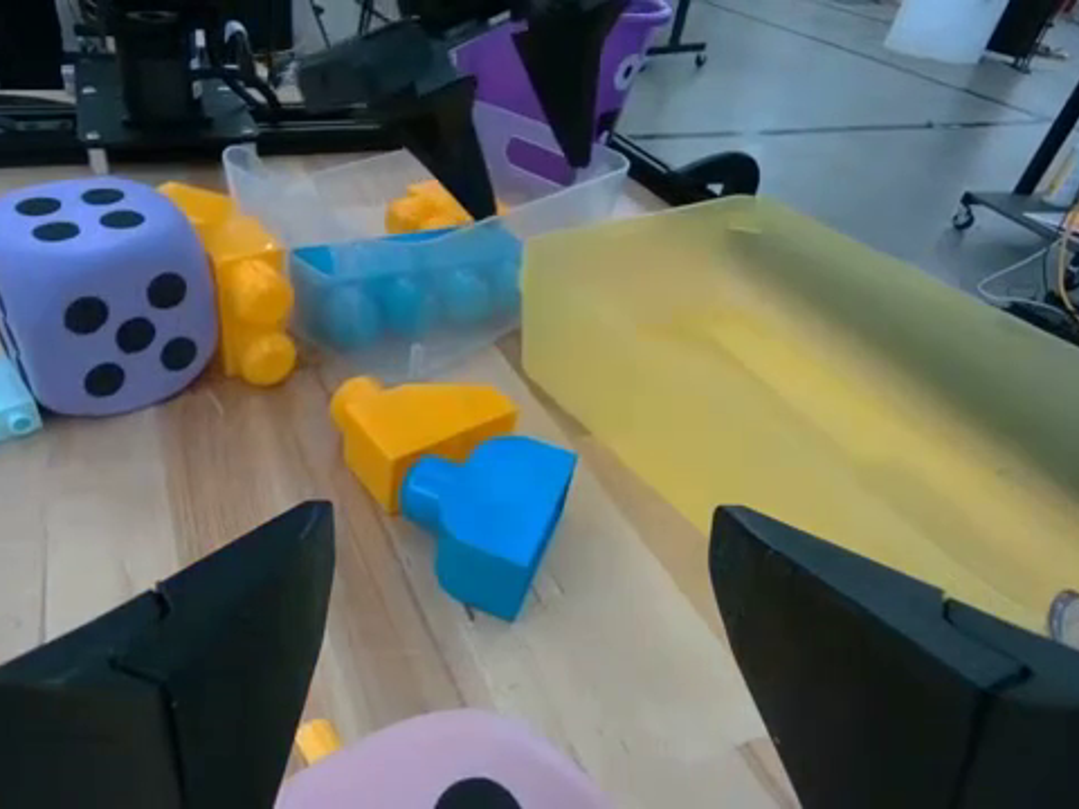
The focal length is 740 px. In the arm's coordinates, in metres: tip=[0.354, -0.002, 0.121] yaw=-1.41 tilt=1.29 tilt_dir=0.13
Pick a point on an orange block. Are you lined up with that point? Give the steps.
Orange block: pixel (410, 428)
Spot straight below the gripper: (488, 735)
Error right in the picture ≈ -0.021 m
Error up in the picture ≈ 0.151 m
Picture right, in the arm's axes = (cos(yaw), sin(yaw)) = (cos(-1.41), sin(-1.41)) = (0.160, -0.987)
Picture up, in the arm's axes = (-sin(yaw), cos(yaw)) = (0.987, 0.160)
Move = error right × picture right + error up × picture up = -0.021 × (0.160, -0.987) + 0.151 × (0.987, 0.160) = (0.146, 0.045) m
Goal = tip + move = (0.354, -0.002) + (0.146, 0.045) = (0.500, 0.043) m
Length of the move = √(0.146² + 0.045²) = 0.153 m
Lined up (within 0.02 m)? 0.153 ≥ 0.02, so no
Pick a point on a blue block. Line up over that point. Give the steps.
Blue block: pixel (491, 522)
Spot straight below the gripper: (488, 735)
Error right in the picture ≈ 0.010 m
Error up in the picture ≈ 0.105 m
Picture right, in the arm's axes = (cos(yaw), sin(yaw)) = (cos(-1.41), sin(-1.41)) = (0.160, -0.987)
Picture up, in the arm's axes = (-sin(yaw), cos(yaw)) = (0.987, 0.160)
Move = error right × picture right + error up × picture up = 0.010 × (0.160, -0.987) + 0.105 × (0.987, 0.160) = (0.105, 0.007) m
Goal = tip + move = (0.354, -0.002) + (0.105, 0.007) = (0.459, 0.005) m
Length of the move = √(0.105² + 0.007²) = 0.105 m
Already lined up (within 0.02 m)? 0.105 ≥ 0.02, so no
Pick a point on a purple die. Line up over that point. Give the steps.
Purple die: pixel (97, 293)
Spot straight below the gripper: (488, 735)
Error right in the picture ≈ -0.145 m
Error up in the picture ≈ 0.178 m
Picture right, in the arm's axes = (cos(yaw), sin(yaw)) = (cos(-1.41), sin(-1.41)) = (0.160, -0.987)
Picture up, in the arm's axes = (-sin(yaw), cos(yaw)) = (0.987, 0.160)
Move = error right × picture right + error up × picture up = -0.145 × (0.160, -0.987) + 0.178 × (0.987, 0.160) = (0.152, 0.172) m
Goal = tip + move = (0.354, -0.002) + (0.152, 0.172) = (0.506, 0.170) m
Length of the move = √(0.152² + 0.172²) = 0.230 m
Already lined up (within 0.02 m)? 0.230 ≥ 0.02, so no
